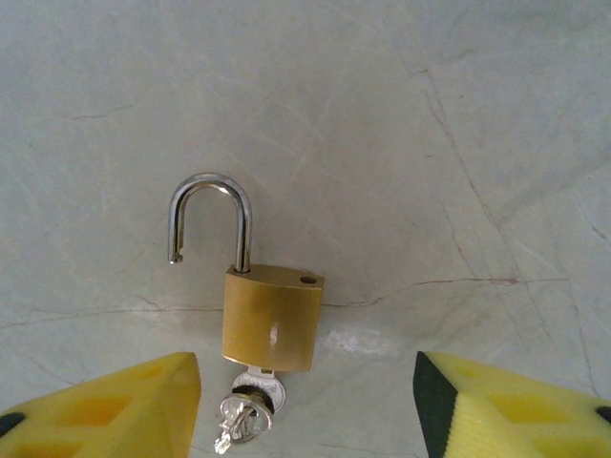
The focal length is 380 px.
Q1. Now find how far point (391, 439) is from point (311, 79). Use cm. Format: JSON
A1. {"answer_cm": 10.6}

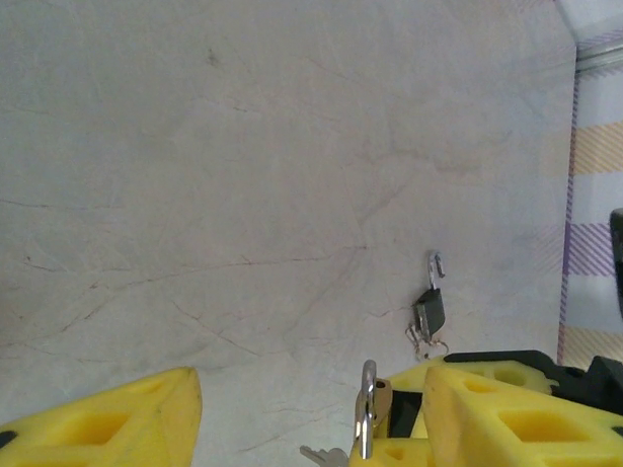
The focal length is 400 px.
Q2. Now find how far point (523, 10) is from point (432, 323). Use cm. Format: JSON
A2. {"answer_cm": 42.1}

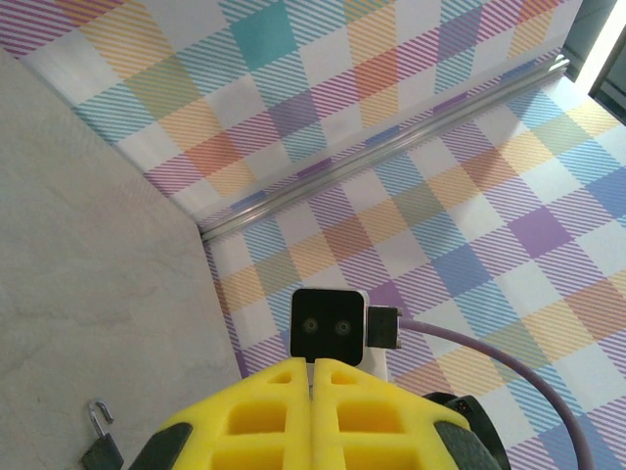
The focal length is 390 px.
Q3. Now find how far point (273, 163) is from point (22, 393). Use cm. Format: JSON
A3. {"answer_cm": 64.6}

